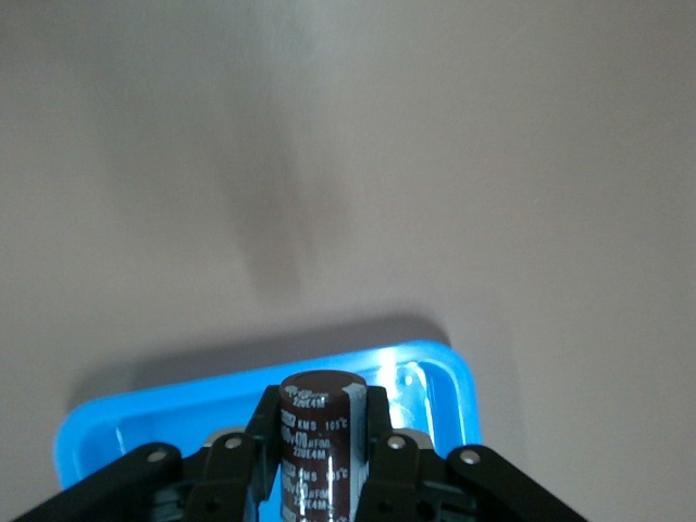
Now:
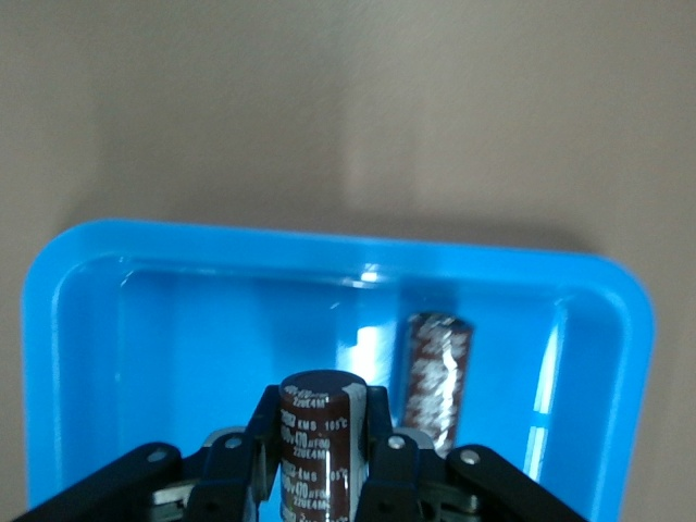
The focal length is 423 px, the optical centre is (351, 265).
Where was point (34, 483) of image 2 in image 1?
out of view
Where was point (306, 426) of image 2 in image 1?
moved
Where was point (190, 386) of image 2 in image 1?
hidden
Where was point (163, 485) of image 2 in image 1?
on the gripper
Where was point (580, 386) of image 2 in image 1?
[448, 421]
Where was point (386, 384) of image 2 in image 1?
hidden
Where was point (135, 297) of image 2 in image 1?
[129, 432]
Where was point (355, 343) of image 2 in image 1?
hidden
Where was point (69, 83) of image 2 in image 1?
[53, 308]
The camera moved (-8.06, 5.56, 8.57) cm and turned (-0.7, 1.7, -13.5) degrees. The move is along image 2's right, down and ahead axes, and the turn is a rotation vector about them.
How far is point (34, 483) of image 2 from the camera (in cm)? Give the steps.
In image 1: out of view, so can't triangulate
Depth by eye ≈ 17.0 cm
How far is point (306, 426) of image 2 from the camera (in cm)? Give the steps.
In image 1: it moved, so can't triangulate
Depth by eye ≈ 13.3 cm
